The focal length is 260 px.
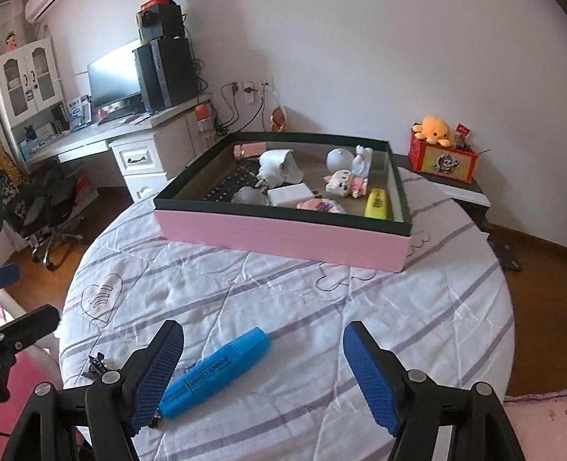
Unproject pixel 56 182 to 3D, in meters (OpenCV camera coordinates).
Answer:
(-1.737, -0.439, 1.424)

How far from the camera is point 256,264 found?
0.265 meters

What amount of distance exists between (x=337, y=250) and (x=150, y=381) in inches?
8.27

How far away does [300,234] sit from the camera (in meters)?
0.250

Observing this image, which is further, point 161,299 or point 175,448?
point 161,299

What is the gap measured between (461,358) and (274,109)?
1.383 metres

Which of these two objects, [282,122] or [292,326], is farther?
[282,122]

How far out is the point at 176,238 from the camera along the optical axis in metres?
0.303

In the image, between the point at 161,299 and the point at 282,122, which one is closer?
the point at 161,299

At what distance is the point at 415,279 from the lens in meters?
0.236

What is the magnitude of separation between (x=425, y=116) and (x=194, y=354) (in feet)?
4.656

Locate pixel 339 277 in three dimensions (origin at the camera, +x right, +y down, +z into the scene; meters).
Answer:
(0.055, 0.044, 0.246)

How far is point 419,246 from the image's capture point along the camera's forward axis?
274mm

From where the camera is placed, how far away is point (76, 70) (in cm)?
126.6

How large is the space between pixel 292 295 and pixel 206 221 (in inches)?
4.76

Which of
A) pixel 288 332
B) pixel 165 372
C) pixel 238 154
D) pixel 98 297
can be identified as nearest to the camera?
pixel 165 372

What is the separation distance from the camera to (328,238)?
24.4 cm

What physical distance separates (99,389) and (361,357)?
0.093 m

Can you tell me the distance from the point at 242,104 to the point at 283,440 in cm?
146.7

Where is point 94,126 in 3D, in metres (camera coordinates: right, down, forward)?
(-1.230, -0.740, 1.300)

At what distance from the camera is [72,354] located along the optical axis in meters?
0.173

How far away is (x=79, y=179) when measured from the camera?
178.3 centimetres

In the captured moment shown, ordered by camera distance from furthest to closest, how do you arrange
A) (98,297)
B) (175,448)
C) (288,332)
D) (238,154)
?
(238,154)
(98,297)
(288,332)
(175,448)
